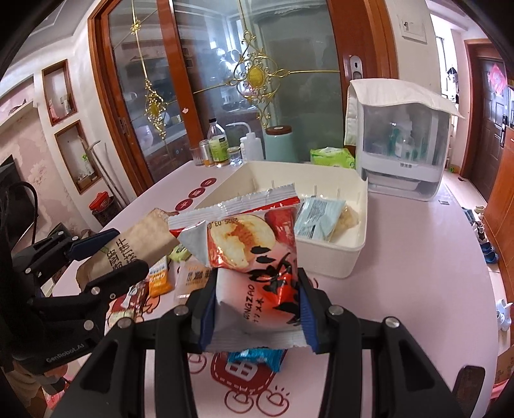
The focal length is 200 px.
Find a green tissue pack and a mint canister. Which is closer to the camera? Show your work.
Green tissue pack: pixel (331, 156), depth ≈ 51.9 cm
Mint canister: pixel (279, 143), depth ≈ 57.7 cm
Depths: 51.9 < 57.7
Closer: green tissue pack
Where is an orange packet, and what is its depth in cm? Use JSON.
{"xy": [157, 280], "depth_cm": 33.0}
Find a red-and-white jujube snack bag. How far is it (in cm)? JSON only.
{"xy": [254, 251], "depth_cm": 10.0}
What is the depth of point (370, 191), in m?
0.460
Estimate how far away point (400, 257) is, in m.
0.294
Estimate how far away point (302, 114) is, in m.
0.596
